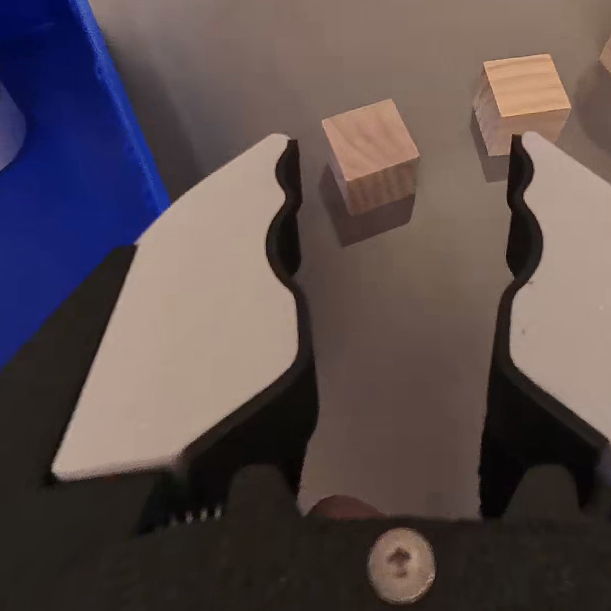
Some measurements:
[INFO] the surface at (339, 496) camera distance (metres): 0.256
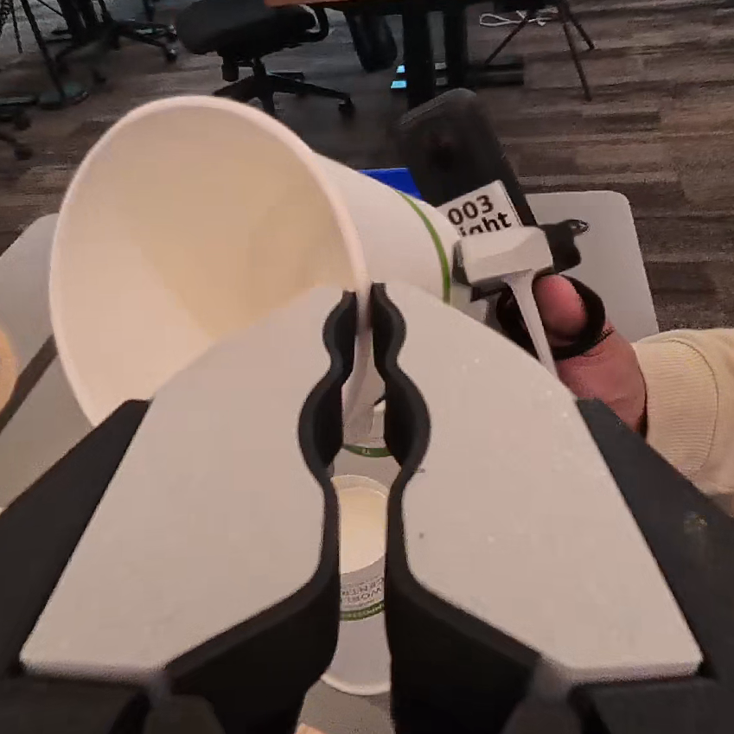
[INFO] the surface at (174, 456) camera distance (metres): 0.086
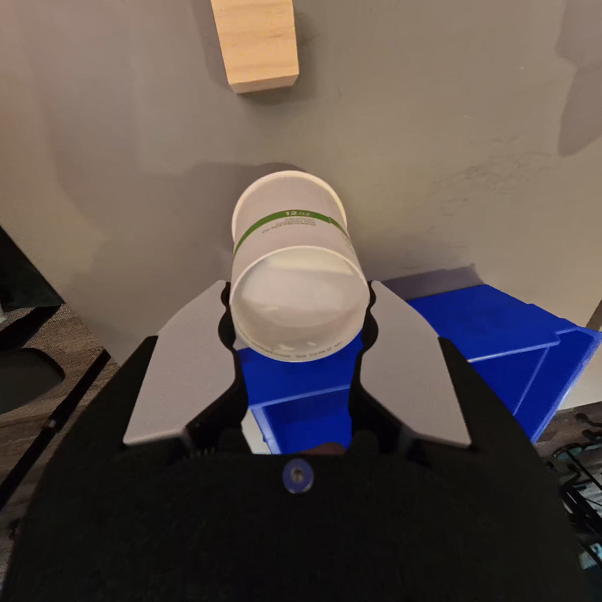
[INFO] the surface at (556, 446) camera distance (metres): 2.319
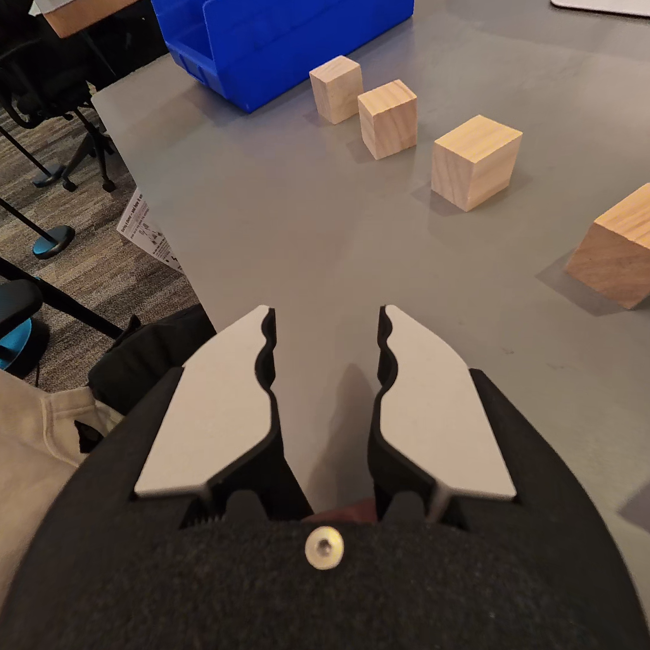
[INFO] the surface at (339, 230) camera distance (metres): 0.253
